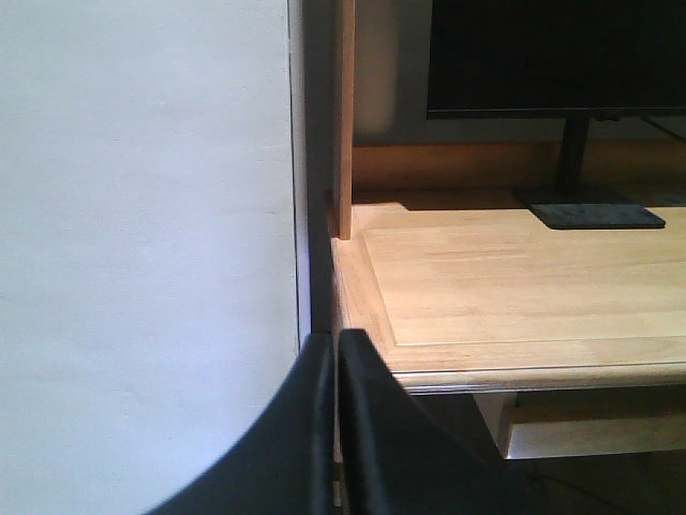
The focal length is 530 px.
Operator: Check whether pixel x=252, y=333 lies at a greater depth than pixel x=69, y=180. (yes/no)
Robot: yes
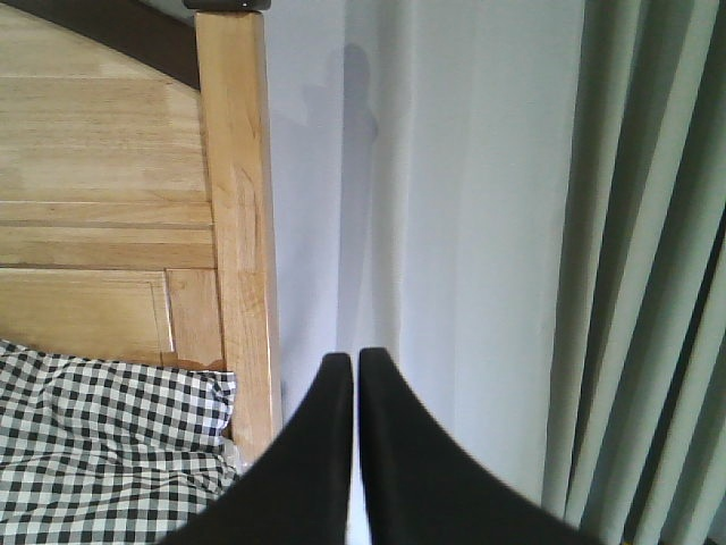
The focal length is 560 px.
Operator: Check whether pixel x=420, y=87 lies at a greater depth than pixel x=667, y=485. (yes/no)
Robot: no
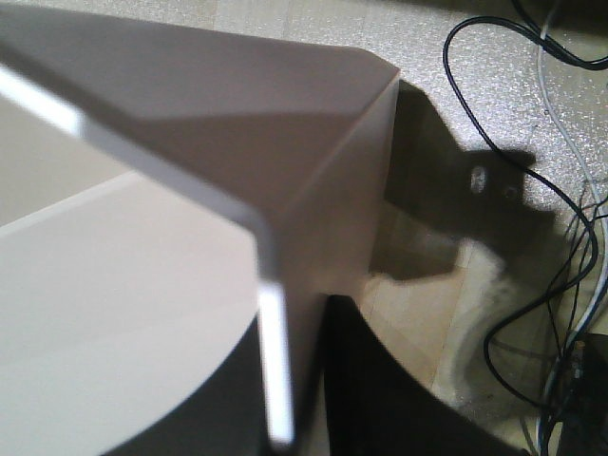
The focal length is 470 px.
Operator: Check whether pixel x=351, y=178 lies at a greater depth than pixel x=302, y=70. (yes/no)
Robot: no
